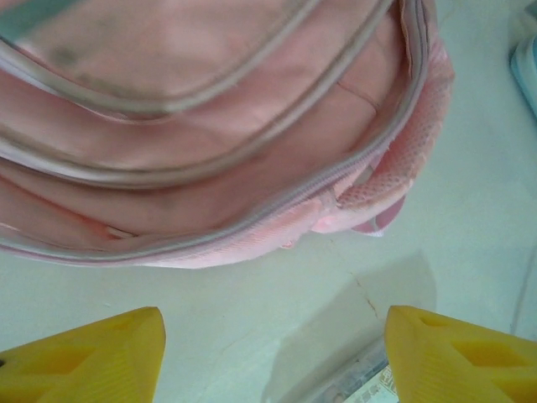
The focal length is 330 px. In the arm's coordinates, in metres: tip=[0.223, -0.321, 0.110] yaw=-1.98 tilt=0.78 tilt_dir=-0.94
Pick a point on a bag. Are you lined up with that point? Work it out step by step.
Bag: pixel (210, 126)
Where the gripper would land if lowered vertically: (197, 299)
Gap right in the image ≈ -0.012 m (as if seen from straight overhead; perspective puts the point's pixel right of the landing spot)
Gap up in the image ≈ 0.070 m
Image right, in the arm's axes = (cos(yaw), sin(yaw)) = (cos(-1.98), sin(-1.98)) = (-0.398, -0.917)
Image up, in the arm's axes = (-sin(yaw), cos(yaw)) = (0.917, -0.398)
Move = gap right × image right + gap up × image up = -0.012 × (-0.398, -0.917) + 0.070 × (0.917, -0.398) = (0.069, -0.017) m
Target = tip + move = (0.223, -0.321) + (0.069, -0.017) = (0.292, -0.338) m
Distance to move = √(0.069² + (-0.017)²) = 0.071 m
Lined up (within 0.02 m)? 0.071 ≥ 0.02, so no
